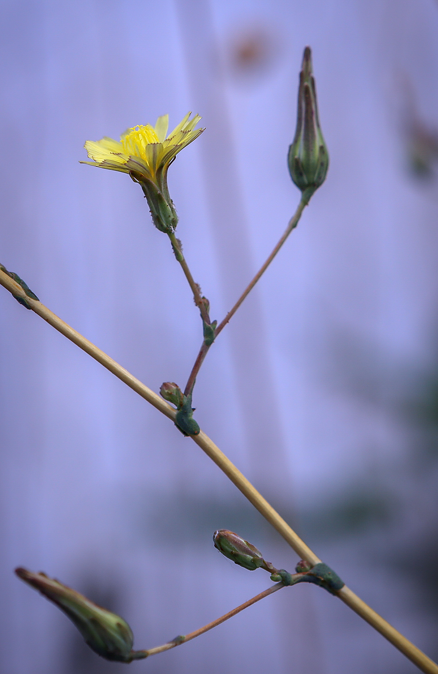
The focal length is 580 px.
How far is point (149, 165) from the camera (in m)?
0.053
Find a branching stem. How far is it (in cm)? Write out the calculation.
Location: (242, 297)
Edge pixels: (184, 393), (306, 201)
Span in the image = √((306 - 184)² + (393 - 201)²) = 227 px
Actual span ≈ 2.0 cm
Distance from the camera = focal length × actual span / span in the image = 580 × 2.0 / 227 = 5.1 cm
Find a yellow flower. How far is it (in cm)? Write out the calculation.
Location: (147, 161)
Edge pixels: (135, 127), (173, 231)
Span in the image = √((173 - 135)² + (231 - 127)²) = 111 px
Actual span ≈ 1.0 cm
Distance from the camera = focal length × actual span / span in the image = 580 × 1.0 / 111 = 5.2 cm
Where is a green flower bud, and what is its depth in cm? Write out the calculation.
Location: (308, 136)
Edge pixels: (306, 46), (308, 201)
Span in the image = √((308 - 306)² + (201 - 46)²) = 155 px
Actual span ≈ 1.6 cm
Distance from the camera = focal length × actual span / span in the image = 580 × 1.6 / 155 = 6.0 cm
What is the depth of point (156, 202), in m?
0.054
